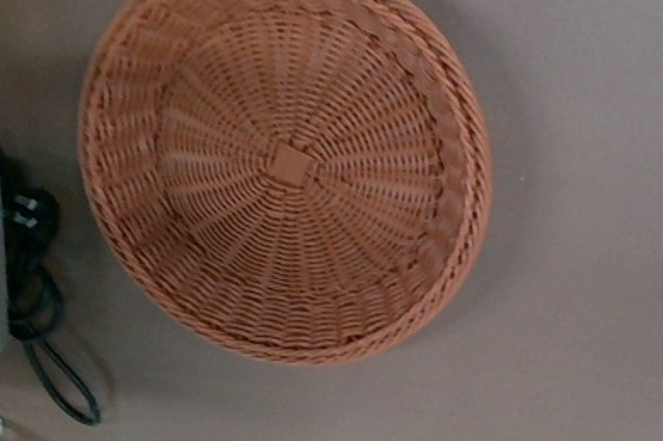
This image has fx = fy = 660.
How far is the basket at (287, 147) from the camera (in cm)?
46.4
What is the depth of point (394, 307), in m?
0.49
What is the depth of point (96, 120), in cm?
45.9
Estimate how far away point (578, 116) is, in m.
0.46
